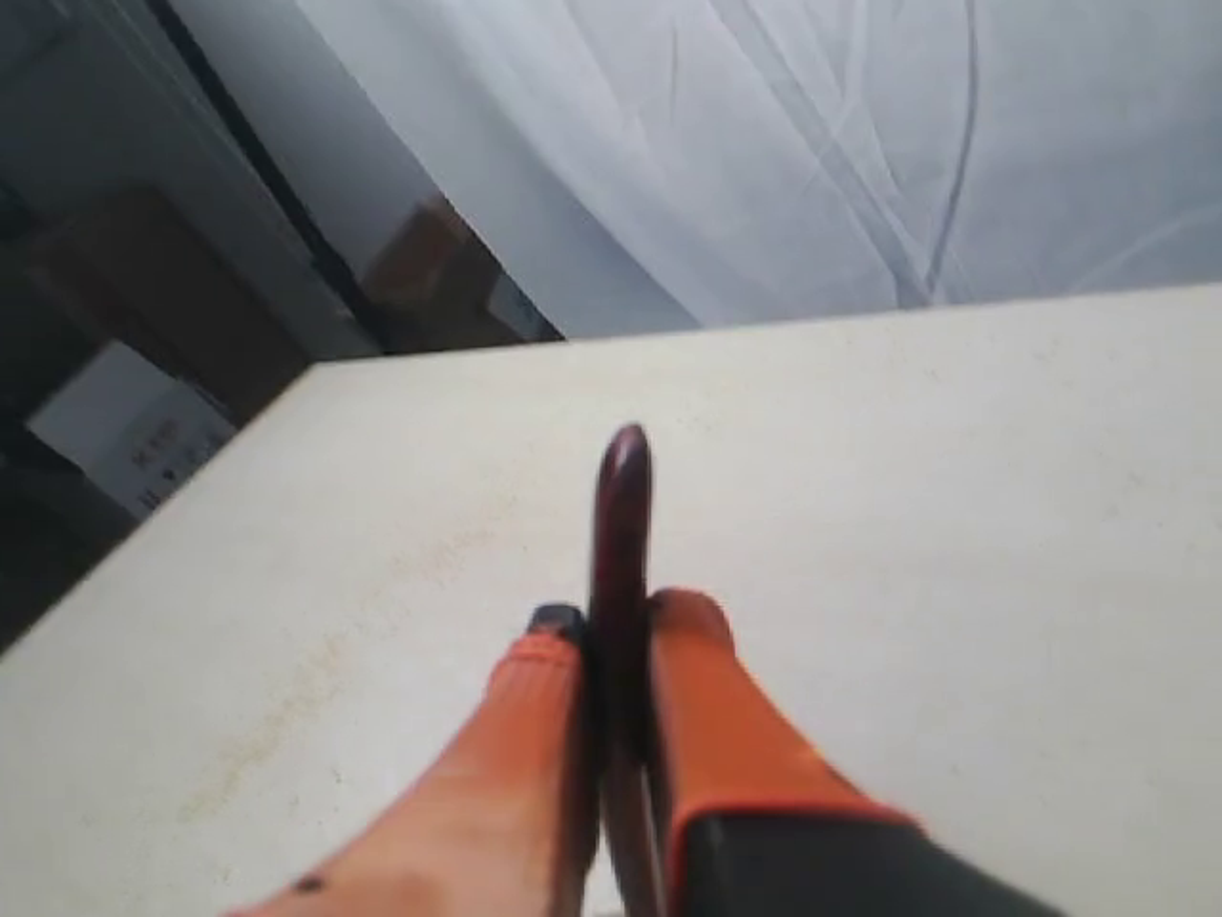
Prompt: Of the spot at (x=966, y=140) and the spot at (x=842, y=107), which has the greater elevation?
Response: The spot at (x=842, y=107)

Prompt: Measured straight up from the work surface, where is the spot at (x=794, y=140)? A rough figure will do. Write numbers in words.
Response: Five centimetres

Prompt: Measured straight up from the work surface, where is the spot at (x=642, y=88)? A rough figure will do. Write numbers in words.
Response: Eleven centimetres

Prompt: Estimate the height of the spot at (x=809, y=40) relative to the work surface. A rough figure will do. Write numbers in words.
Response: Eleven centimetres

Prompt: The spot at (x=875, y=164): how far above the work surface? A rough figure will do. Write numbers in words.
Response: Two centimetres

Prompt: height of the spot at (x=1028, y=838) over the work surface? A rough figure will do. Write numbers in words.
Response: Zero centimetres

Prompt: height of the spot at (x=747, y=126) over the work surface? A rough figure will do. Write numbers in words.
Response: Seven centimetres

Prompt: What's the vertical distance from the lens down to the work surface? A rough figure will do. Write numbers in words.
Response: Twenty-six centimetres

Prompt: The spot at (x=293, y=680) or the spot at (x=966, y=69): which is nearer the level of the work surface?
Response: The spot at (x=293, y=680)

